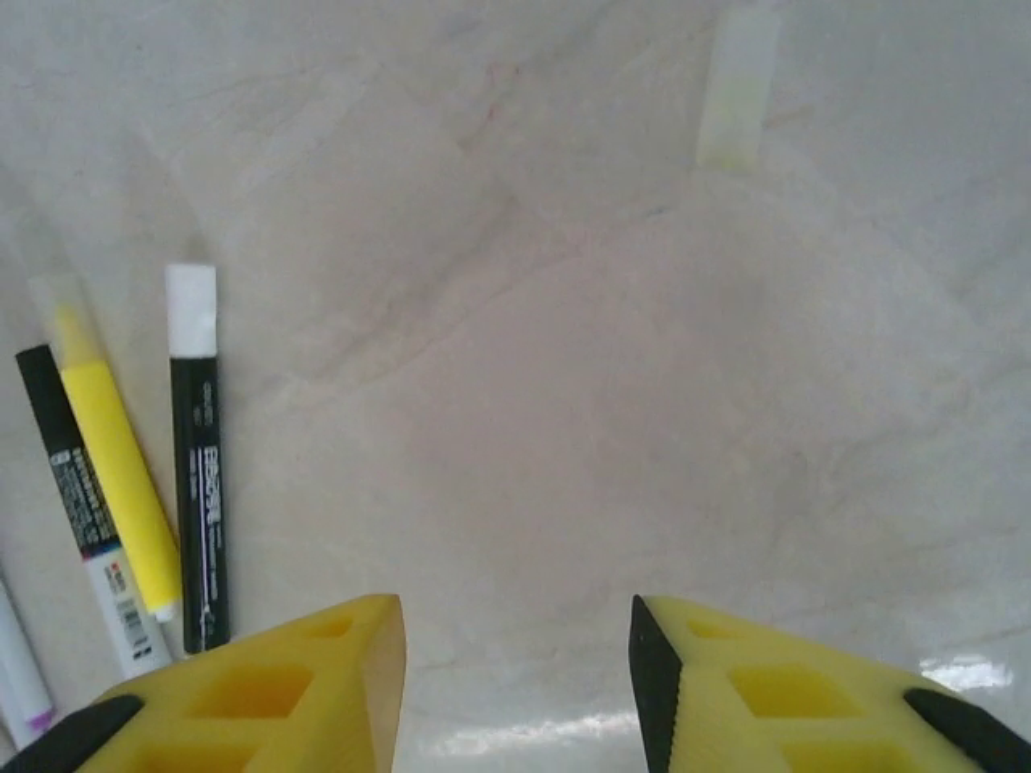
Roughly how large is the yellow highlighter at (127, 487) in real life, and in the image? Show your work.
True size ≈ 14.0 cm
Edges: (50, 276), (175, 616)
Size in pixels = √((175 − 50)² + (616 − 276)²) = 362 px
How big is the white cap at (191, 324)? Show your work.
True size ≈ 3.1 cm
Edges: (191, 264), (191, 358)
Size in pixels = 358 − 264 = 94 px
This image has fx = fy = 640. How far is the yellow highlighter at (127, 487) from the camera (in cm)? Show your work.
Distance = focal length × true size ÷ size in pixels = 640 × 14.0 ÷ 362 = 24.8 cm
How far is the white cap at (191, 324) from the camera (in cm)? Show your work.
Distance = focal length × true size ÷ size in pixels = 640 × 3.1 ÷ 94 = 21.1 cm
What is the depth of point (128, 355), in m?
0.236
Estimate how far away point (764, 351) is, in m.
0.171
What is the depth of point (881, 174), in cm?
15.8
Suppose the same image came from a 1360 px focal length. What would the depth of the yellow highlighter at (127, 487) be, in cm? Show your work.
Distance = focal length × true size ÷ size in pixels = 1360 × 14.0 ÷ 362 = 52.6 cm
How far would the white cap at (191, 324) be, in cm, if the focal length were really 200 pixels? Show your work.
Distance = focal length × true size ÷ size in pixels = 200 × 3.1 ÷ 94 = 6.6 cm
